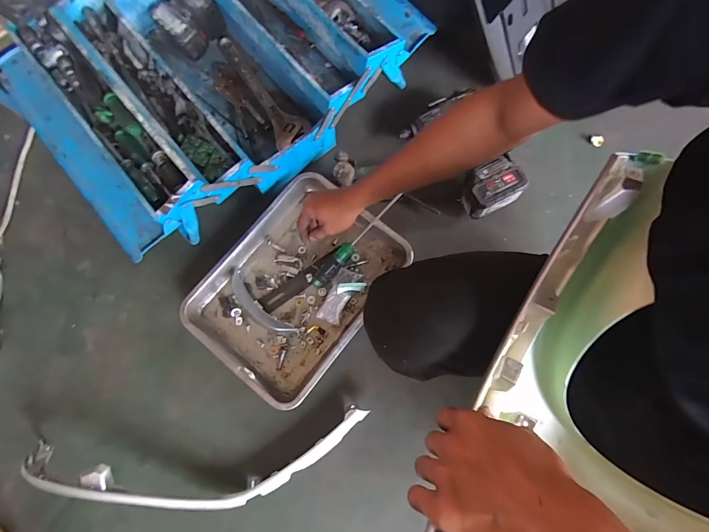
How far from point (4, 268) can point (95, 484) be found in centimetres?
47.2

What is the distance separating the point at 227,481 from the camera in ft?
2.031

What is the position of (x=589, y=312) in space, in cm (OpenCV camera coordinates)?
(25.2, 5.0, 37.1)

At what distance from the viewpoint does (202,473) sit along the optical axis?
62.3 centimetres

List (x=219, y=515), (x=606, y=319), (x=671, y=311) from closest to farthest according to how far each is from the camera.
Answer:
(x=671, y=311) → (x=606, y=319) → (x=219, y=515)

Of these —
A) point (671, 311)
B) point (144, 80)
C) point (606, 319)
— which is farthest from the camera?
point (144, 80)

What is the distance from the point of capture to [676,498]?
0.371 metres

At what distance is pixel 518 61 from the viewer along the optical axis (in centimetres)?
75.4

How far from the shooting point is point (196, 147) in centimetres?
64.5

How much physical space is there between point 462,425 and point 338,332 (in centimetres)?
41.9

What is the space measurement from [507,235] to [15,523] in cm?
105.5

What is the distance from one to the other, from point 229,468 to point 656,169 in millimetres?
761

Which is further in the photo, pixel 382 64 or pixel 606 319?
pixel 382 64

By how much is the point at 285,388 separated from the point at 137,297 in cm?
35.0

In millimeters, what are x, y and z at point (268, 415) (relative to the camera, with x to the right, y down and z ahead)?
(-161, 281, 652)

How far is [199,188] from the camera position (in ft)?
1.868

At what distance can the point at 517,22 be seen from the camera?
707mm

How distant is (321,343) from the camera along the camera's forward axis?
2.219 feet

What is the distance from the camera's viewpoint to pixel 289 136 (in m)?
0.762

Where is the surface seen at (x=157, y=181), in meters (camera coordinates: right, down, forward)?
(-0.342, -0.147, 0.603)

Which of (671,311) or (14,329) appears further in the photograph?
(14,329)

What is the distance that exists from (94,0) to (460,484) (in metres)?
0.993

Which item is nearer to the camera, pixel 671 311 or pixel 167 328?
pixel 671 311
